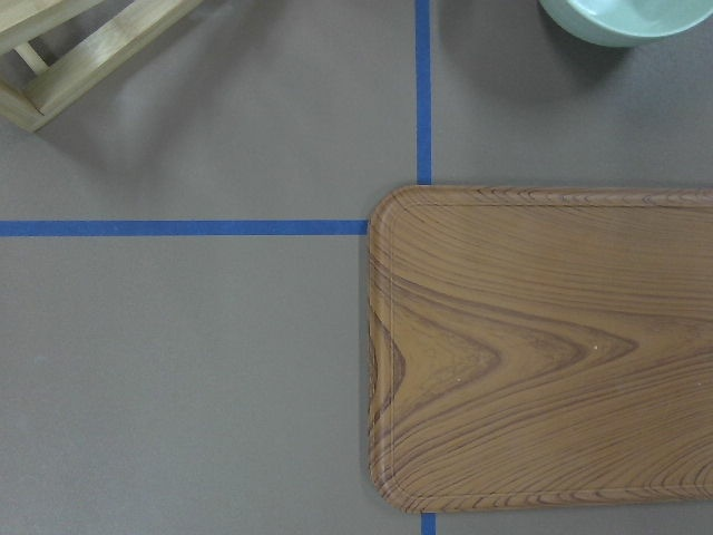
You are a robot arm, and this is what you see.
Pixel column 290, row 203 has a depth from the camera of 34.7cm.
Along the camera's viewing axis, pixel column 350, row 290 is 34.8cm out.
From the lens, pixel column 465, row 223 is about 34.3cm away.
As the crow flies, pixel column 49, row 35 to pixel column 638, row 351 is 44.3cm.
